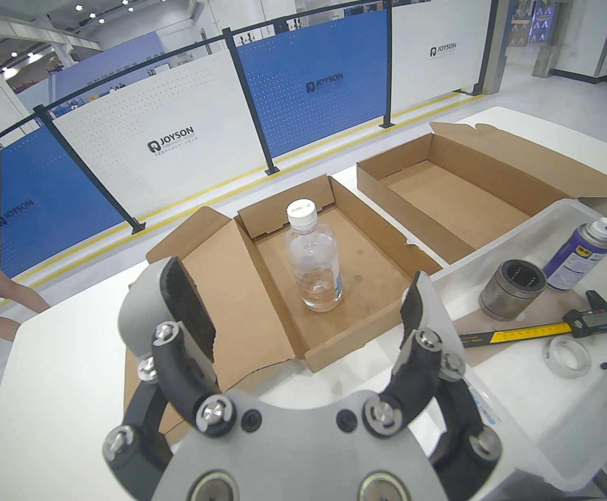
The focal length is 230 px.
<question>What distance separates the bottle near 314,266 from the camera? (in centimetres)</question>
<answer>~26.8 cm.</answer>
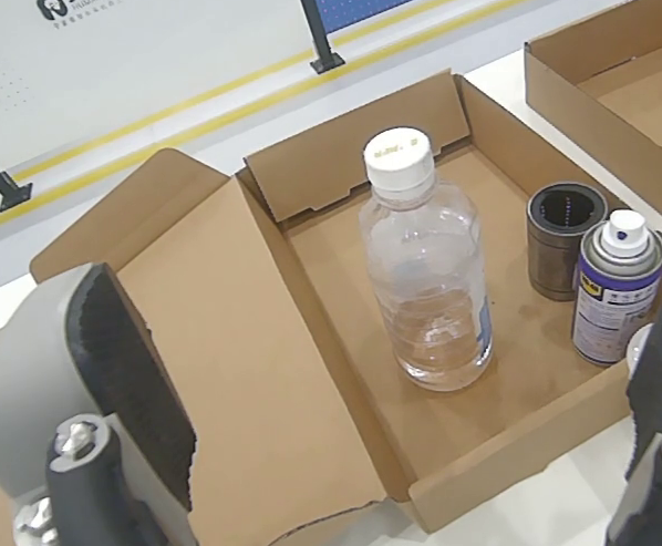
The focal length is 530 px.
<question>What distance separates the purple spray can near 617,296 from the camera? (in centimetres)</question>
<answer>~27.2 cm.</answer>
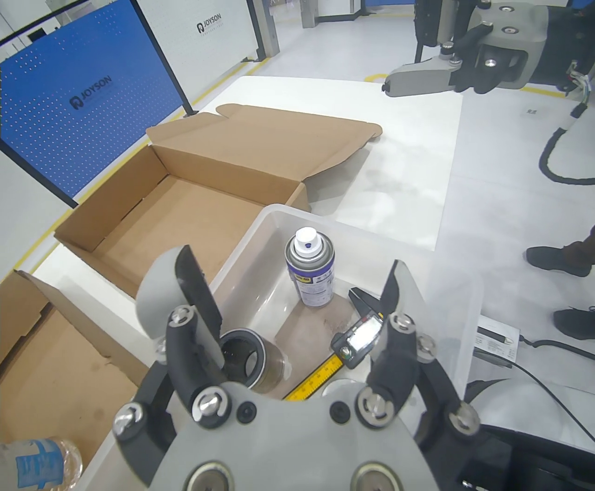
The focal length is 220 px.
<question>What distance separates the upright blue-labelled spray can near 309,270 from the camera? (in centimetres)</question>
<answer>~18.2 cm.</answer>
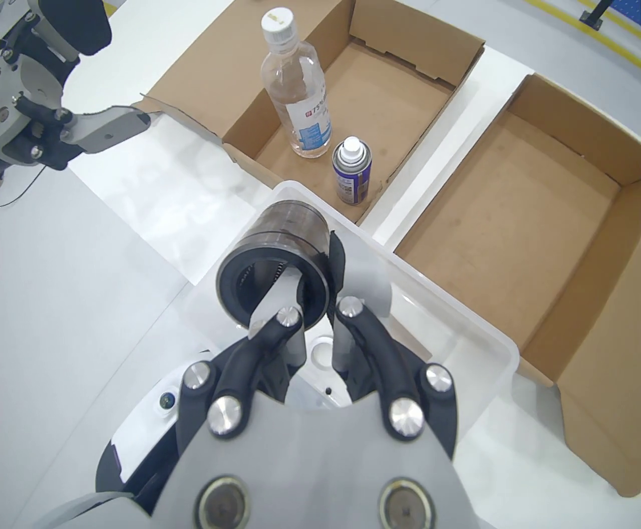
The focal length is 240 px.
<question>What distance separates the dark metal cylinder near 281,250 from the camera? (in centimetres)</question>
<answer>~9.7 cm.</answer>
